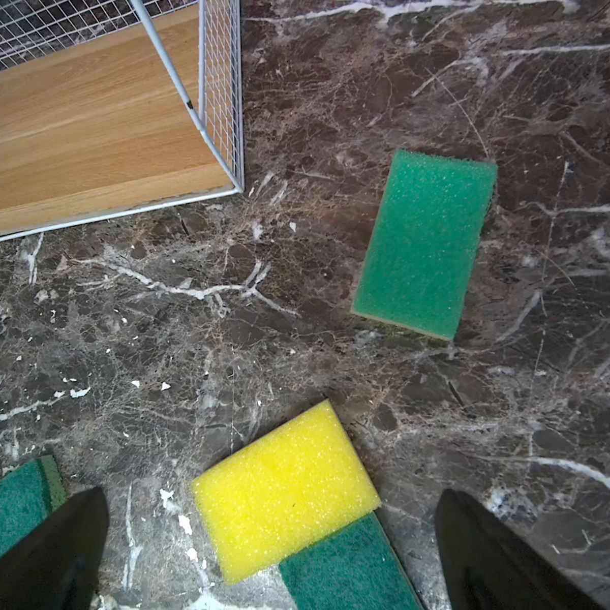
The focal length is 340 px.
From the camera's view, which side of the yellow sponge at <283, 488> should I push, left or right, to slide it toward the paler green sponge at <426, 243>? left
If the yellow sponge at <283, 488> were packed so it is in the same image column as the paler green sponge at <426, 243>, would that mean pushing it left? no
